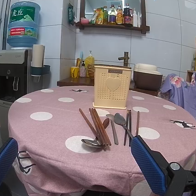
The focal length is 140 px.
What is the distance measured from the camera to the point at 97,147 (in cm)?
28.6

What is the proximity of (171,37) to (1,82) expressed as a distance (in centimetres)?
172.4

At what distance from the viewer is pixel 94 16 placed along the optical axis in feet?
4.165

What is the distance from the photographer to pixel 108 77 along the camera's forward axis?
51.0 cm

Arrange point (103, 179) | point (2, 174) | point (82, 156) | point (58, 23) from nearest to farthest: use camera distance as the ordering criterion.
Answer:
point (2, 174)
point (103, 179)
point (82, 156)
point (58, 23)

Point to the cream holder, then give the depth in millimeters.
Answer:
[112,87], 522 millimeters

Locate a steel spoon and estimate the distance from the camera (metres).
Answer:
(91, 142), 0.279 metres

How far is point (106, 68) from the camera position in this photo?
1.640 ft

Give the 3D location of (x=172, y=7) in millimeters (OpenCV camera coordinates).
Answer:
(902, -997, 1187)

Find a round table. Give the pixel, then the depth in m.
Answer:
(51, 163), 0.232 m

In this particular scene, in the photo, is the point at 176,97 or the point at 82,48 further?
the point at 82,48

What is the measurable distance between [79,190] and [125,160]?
4.92 inches

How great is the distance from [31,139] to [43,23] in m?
1.120

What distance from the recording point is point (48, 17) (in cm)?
102.6

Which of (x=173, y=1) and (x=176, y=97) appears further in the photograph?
(x=173, y=1)

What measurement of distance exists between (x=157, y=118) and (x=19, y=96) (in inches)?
37.07

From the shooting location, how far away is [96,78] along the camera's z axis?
0.509 metres

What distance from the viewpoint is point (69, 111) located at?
0.475 metres

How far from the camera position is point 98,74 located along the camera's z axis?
1.659 feet

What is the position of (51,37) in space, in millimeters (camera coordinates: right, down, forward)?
(-383, -518, 1071)
